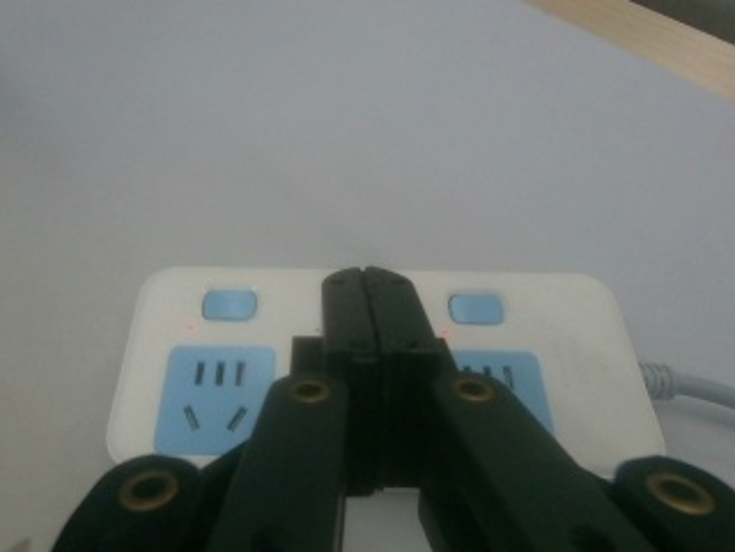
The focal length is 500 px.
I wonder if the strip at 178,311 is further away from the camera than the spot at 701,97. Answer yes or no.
No.

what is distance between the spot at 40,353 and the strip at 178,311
About 0.067 m.

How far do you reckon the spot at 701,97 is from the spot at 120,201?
About 0.318 m.

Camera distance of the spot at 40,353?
About 0.181 m.

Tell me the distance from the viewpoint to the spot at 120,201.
About 0.223 m.

